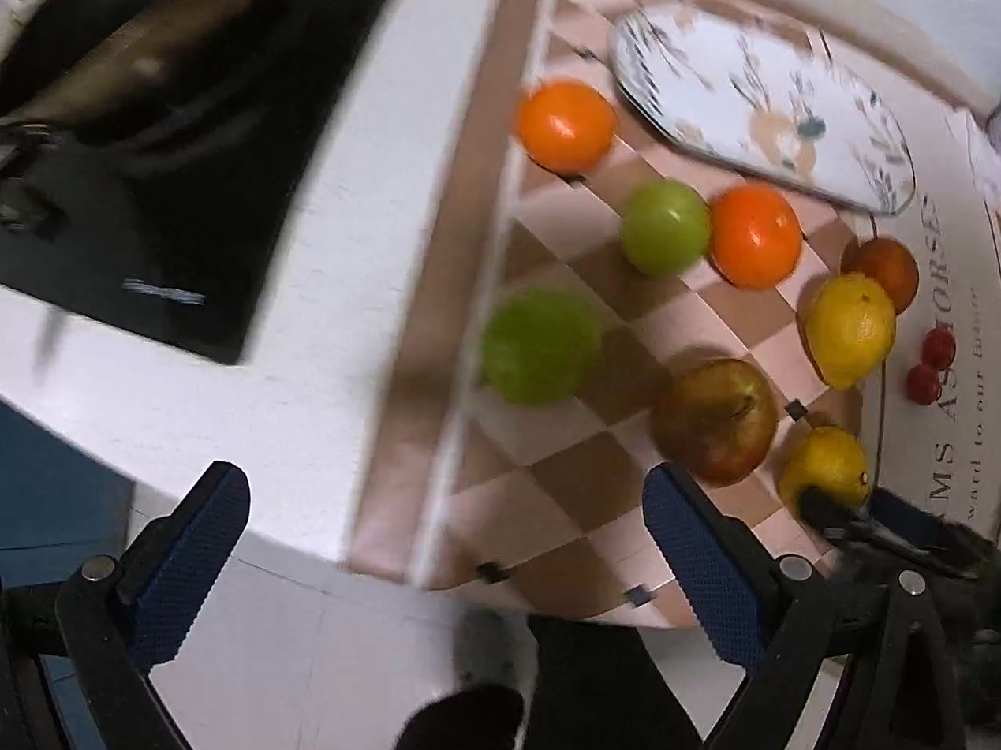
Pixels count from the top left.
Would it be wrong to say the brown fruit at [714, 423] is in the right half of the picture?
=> no
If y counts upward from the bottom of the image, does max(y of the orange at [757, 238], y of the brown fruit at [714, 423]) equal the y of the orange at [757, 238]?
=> yes
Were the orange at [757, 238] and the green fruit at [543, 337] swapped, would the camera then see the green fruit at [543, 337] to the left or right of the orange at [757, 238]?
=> right
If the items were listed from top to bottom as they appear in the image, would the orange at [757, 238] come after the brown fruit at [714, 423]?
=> no
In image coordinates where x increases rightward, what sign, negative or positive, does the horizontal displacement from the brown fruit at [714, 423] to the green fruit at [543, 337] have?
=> negative
